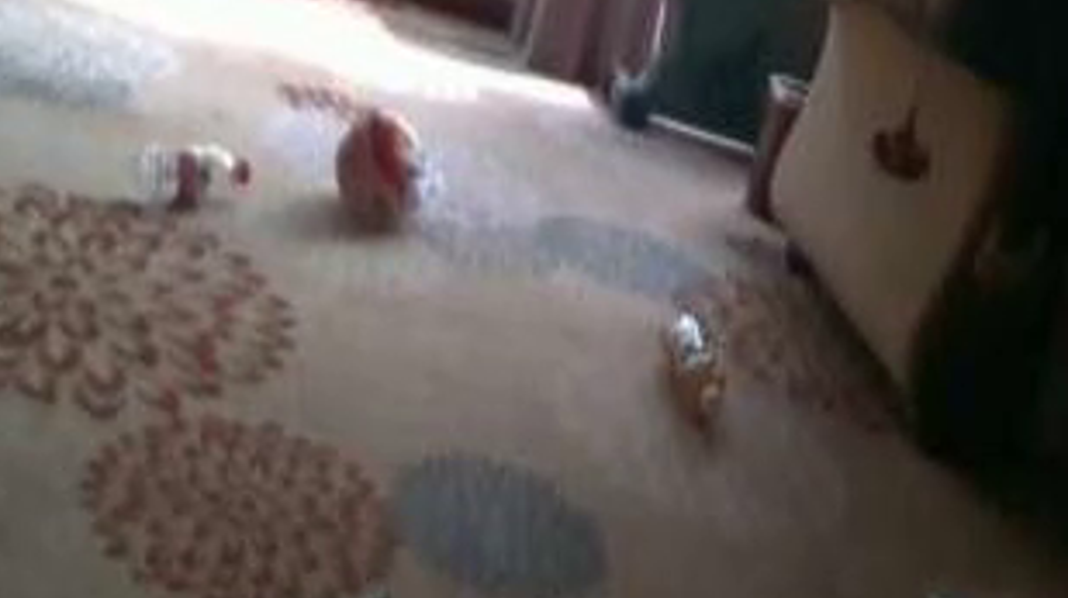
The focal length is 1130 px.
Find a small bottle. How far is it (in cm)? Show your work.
Position in the image: (191, 174)
Endpoints: (139, 178), (250, 178)
Apparent size = 250 - 139 = 111 px
Real size: about 17.6 cm
Distance = focal length * real size / apparent size = 1130 * 17.6 / 111 = 179.2 cm
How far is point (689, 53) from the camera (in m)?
3.352
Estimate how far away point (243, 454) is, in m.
1.184
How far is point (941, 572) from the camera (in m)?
1.422
